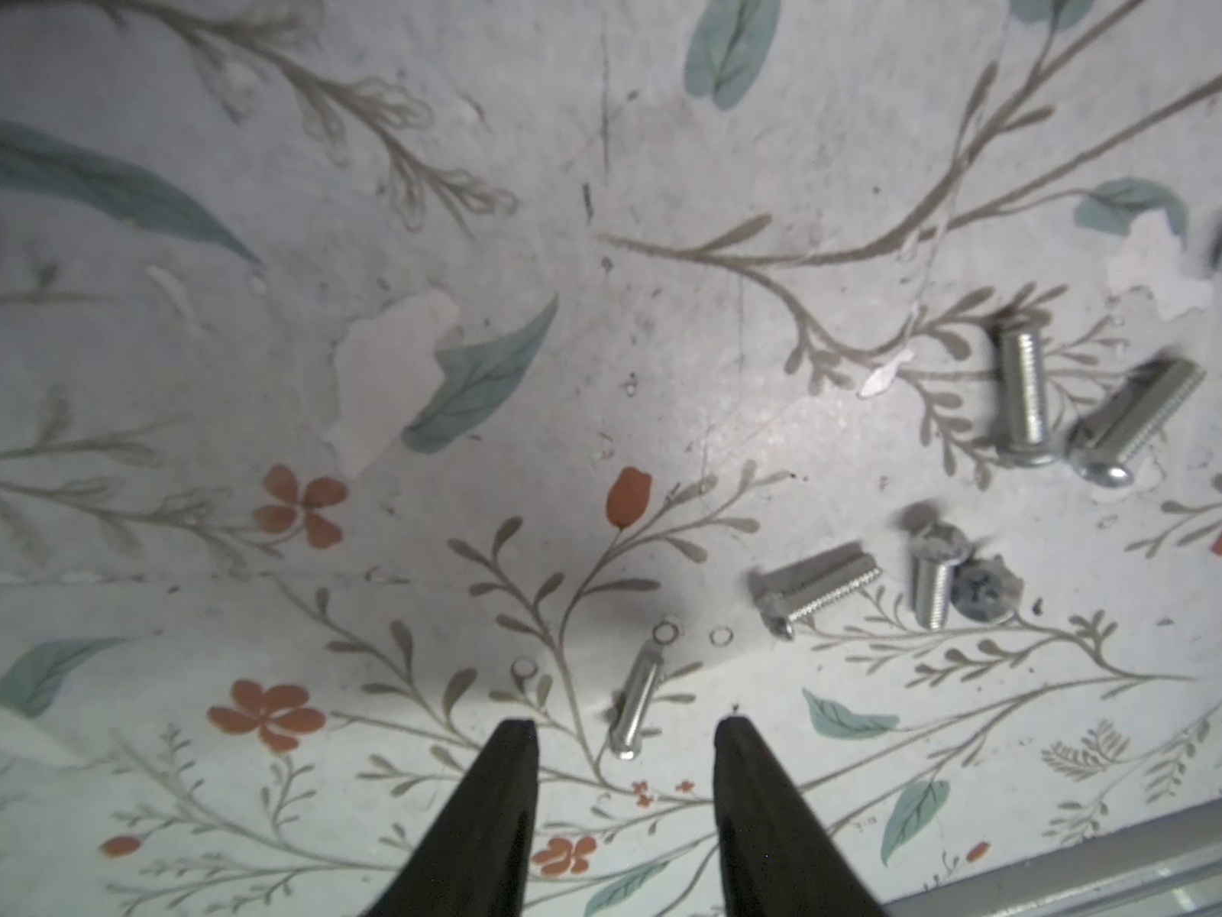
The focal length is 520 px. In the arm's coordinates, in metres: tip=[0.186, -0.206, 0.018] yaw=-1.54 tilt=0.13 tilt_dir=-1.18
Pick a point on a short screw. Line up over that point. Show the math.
Short screw: pixel (1105, 456)
Where the gripper would land: (633, 688)
Error right in the image ≈ 0.087 m
Error up in the image ≈ 0.046 m
Image right, in the arm's axes = (cos(yaw), sin(yaw)) = (cos(-1.54), sin(-1.54)) = (0.031, -1.000)
Image up, in the arm's axes = (-sin(yaw), cos(yaw)) = (1.000, 0.031)
Move = error right × image right + error up × image up = 0.087 × (0.031, -1.000) + 0.046 × (1.000, 0.031) = (0.049, -0.086) m
Goal = tip + move = (0.186, -0.206) + (0.049, -0.086) = (0.235, -0.292) m
Distance to move = √(0.049² + (-0.086)²) = 0.099 m
Lined up before the move (within 0.02 m)? 0.099 ≥ 0.02, so no
